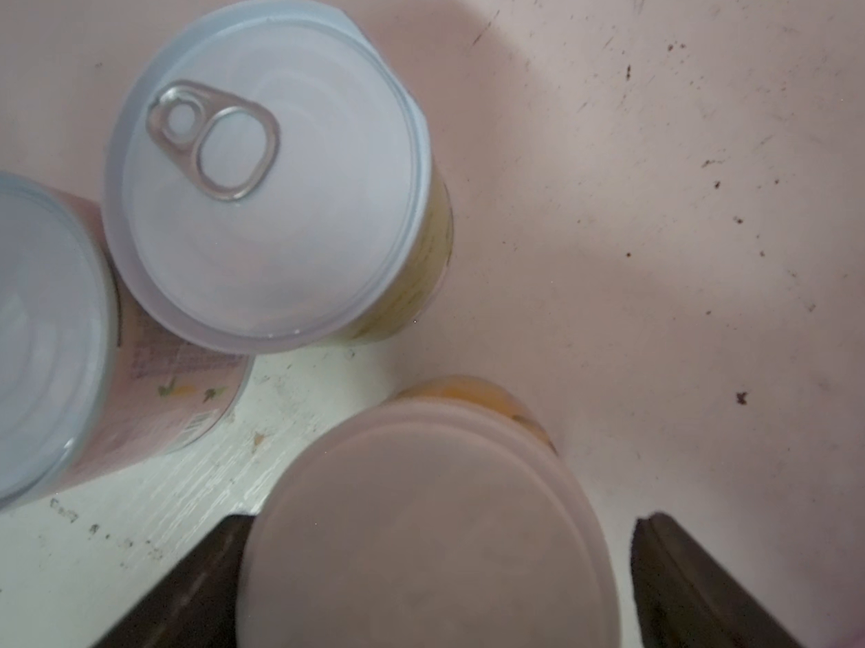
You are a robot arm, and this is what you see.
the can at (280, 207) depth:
11 centimetres.
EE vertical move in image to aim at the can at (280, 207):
Up.
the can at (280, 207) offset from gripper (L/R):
Left: 4 centimetres.
